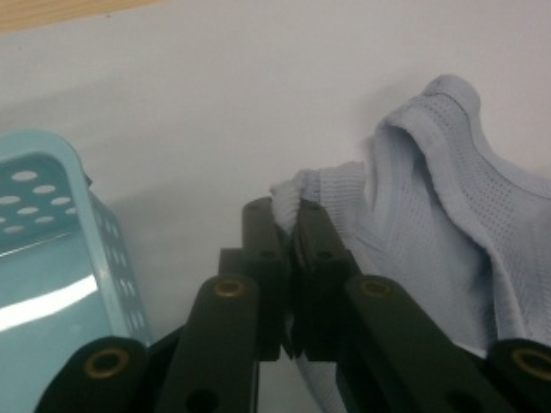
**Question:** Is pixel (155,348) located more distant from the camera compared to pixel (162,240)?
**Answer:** no

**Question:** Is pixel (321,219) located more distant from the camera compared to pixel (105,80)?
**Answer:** no

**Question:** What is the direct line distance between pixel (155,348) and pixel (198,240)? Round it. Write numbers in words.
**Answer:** fourteen centimetres

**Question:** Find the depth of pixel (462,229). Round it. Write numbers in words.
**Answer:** twenty-one centimetres

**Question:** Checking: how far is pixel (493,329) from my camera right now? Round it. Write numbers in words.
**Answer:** twenty-one centimetres

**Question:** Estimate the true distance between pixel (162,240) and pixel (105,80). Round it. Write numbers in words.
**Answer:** ten centimetres

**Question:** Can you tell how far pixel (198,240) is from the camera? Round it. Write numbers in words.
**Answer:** twenty-one centimetres

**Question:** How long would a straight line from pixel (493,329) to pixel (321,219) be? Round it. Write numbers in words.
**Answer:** sixteen centimetres

